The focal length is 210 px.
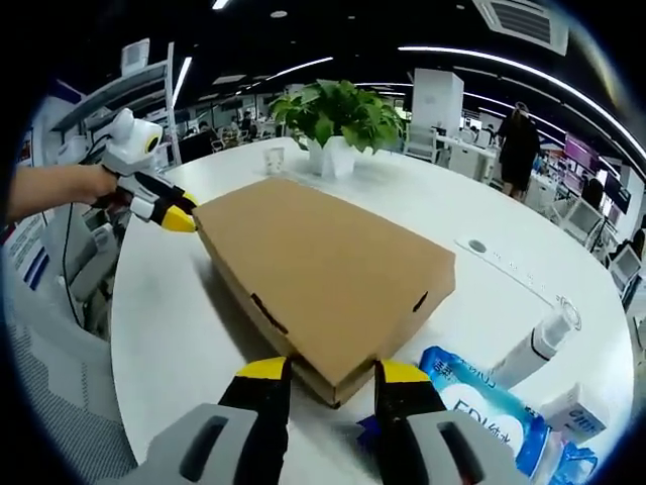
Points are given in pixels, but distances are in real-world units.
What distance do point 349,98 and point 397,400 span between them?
1.956 feet

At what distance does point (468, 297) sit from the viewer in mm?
248

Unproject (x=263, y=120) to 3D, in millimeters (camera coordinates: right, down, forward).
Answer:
(-1857, -3821, 4744)

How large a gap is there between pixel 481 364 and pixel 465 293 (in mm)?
109

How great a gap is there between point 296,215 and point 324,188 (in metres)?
0.356

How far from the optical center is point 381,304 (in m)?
0.123

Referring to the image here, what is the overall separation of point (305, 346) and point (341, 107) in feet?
1.819

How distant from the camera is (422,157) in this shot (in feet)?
8.738

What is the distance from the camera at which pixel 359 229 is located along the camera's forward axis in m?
0.185

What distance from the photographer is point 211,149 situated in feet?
6.986

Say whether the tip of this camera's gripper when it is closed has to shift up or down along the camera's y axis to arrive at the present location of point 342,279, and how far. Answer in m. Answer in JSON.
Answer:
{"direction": "up", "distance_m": 0.043}

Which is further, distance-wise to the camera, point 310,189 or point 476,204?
point 476,204

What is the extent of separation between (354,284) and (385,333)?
1.54 inches

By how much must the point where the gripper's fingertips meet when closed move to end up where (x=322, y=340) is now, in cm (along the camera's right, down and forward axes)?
(-1.6, -1.4, -2.2)

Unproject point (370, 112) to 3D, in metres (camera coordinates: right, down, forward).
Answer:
(0.097, -0.363, 0.429)

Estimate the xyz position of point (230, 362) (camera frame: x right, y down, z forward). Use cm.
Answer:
(-10.3, 10.4, 18.2)

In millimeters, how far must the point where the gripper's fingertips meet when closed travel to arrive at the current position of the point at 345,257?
64

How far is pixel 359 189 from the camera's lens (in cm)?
52.9

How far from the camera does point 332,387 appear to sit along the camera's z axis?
0.296ft

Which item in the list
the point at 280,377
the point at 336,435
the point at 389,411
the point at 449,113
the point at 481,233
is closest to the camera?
the point at 389,411

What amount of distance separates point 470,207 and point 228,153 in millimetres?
1362

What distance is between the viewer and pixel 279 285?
135 mm

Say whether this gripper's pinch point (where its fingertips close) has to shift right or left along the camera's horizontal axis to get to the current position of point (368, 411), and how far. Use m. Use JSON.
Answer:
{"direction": "right", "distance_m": 0.021}

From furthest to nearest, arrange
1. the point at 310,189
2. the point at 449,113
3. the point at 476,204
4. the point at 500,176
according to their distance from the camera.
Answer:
the point at 449,113, the point at 500,176, the point at 476,204, the point at 310,189

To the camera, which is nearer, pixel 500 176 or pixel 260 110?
pixel 500 176

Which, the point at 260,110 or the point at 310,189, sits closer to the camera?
the point at 310,189

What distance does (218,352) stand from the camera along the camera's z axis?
190 millimetres
